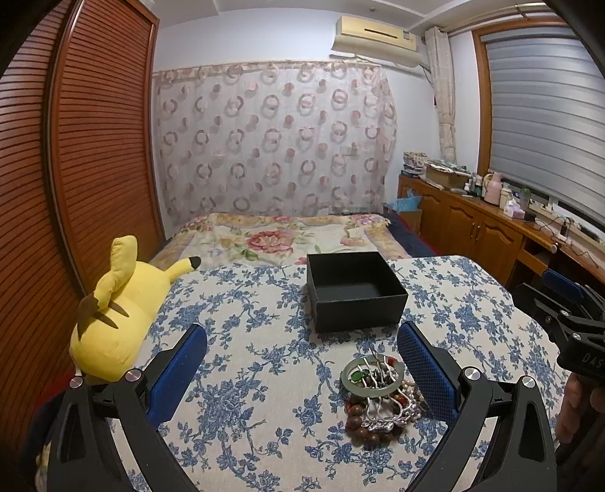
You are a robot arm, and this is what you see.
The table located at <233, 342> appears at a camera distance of 0.290 m.
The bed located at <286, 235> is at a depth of 1.322 m.
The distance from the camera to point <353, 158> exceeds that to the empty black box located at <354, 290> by 1.715 m.
